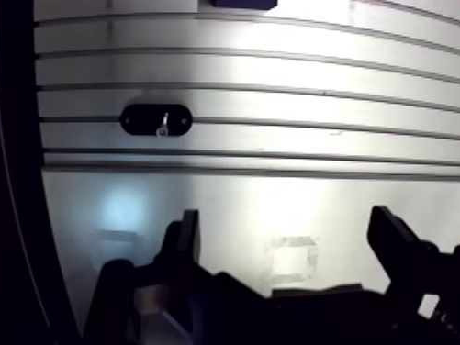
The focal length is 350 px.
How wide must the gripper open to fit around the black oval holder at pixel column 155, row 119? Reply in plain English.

Side to side, the width of the black oval holder at pixel column 155, row 119 is about 45 millimeters.

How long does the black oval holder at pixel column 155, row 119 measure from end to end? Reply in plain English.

At full length, the black oval holder at pixel column 155, row 119 measures close to 109 millimeters.

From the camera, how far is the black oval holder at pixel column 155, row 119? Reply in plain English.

The distance from the camera to the black oval holder at pixel column 155, row 119 is 490 millimeters.

